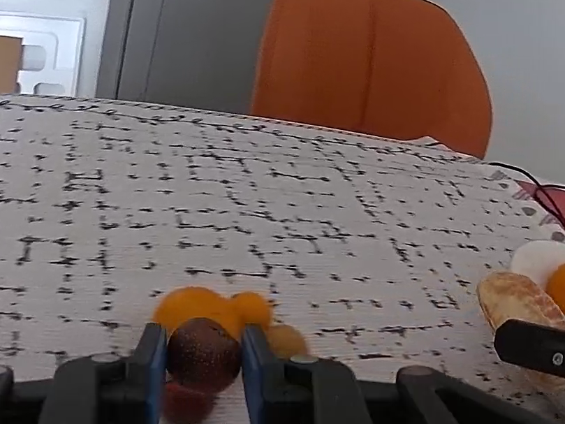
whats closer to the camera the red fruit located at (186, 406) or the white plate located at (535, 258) The red fruit sits closer.
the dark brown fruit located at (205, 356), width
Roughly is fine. About 2 cm, judging by the image.
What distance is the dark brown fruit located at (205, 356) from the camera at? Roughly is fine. The camera is 14 cm from the dark brown fruit located at (205, 356).
